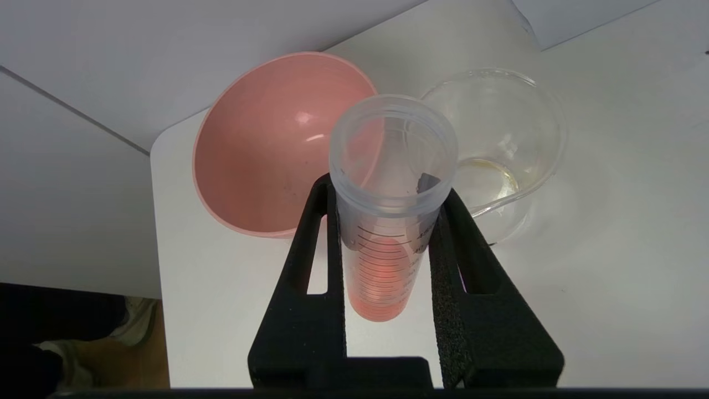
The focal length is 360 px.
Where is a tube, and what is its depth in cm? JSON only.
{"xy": [381, 277], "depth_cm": 12.5}
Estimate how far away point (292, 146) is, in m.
0.331
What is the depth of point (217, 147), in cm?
29.2
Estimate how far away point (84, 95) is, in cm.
32.8
